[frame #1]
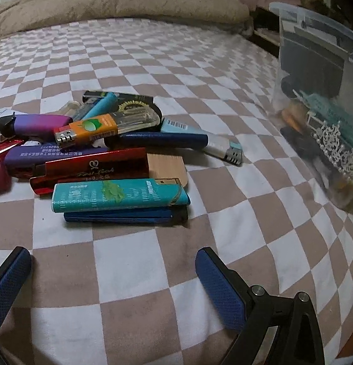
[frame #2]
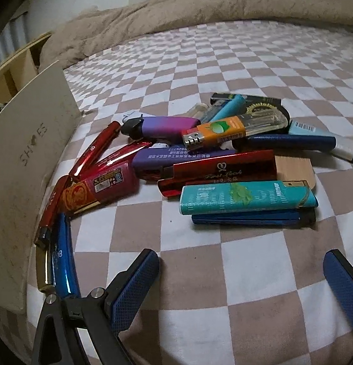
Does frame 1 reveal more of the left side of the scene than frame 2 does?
no
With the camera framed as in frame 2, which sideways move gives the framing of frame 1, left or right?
right
